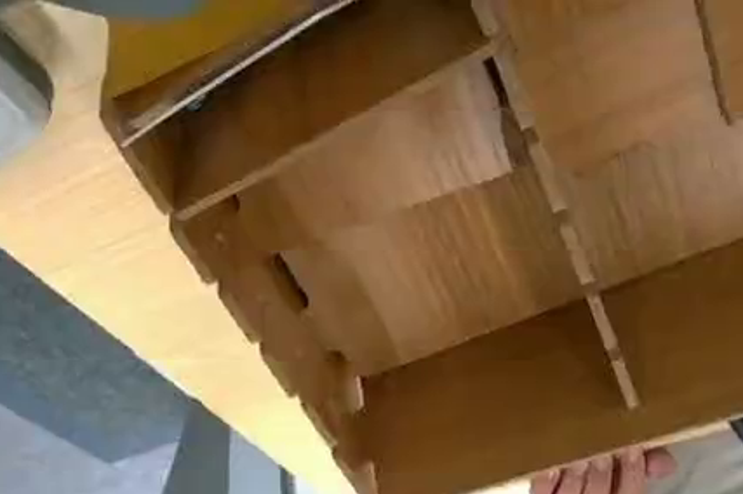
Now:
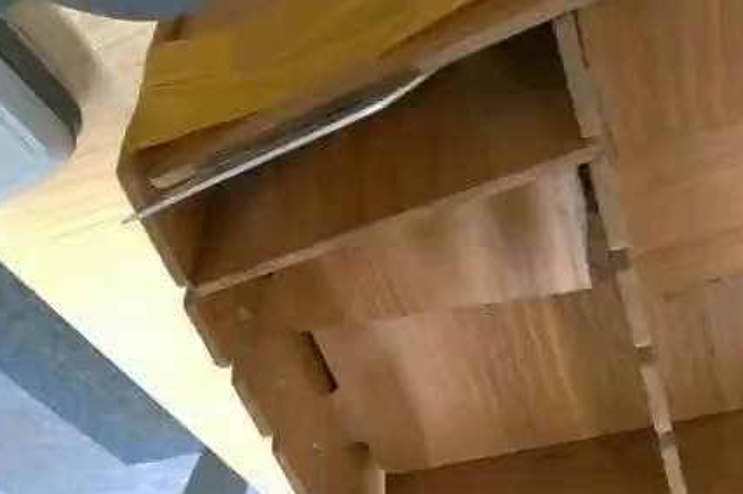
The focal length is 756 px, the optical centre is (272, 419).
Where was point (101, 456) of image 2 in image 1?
[81, 459]
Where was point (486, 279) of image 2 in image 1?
[424, 177]
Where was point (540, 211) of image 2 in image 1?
[460, 108]
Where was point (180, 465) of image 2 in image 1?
[160, 456]
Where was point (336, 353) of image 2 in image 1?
[304, 271]
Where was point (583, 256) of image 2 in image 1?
[502, 144]
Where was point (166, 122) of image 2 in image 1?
[135, 70]
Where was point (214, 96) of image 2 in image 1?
[174, 42]
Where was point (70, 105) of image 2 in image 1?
[43, 77]
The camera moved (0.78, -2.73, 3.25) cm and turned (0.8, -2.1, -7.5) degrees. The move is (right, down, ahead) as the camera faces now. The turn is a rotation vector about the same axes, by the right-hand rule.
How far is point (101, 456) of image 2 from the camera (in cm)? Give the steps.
In image 1: (81, 459)
Lens distortion: small
Without the rotation = (81, 459) rotated by (-0.8, 2.1, 7.5) degrees = (106, 446)
Parallax in y = 446 - 456 = -10 px
Pixels from centre = 446 - 419 = 27 px
Depth = (focal length · move down - pixels from centre · move ahead) / parallax = (756 · (-2.73) - 27 · 3.25) / (-10) = (-2063.88 - 87.75) / (-10) = -2151.63 / (-10) = 215.2 cm
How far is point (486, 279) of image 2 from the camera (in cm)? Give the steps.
In image 1: (424, 177)
Lens distortion: small
Without the rotation = (424, 177) rotated by (-0.8, 2.1, 7.5) degrees = (482, 210)
Parallax in y = 210 - 279 = -69 px
Pixels from centre = 210 - 419 = -209 px
Depth = (focal length · move down - pixels from centre · move ahead) / parallax = (756 · (-2.73) - (-209) · 3.25) / (-69) = (-2063.88 - (-679.25)) / (-69) = -1384.63 / (-69) = 20.1 cm
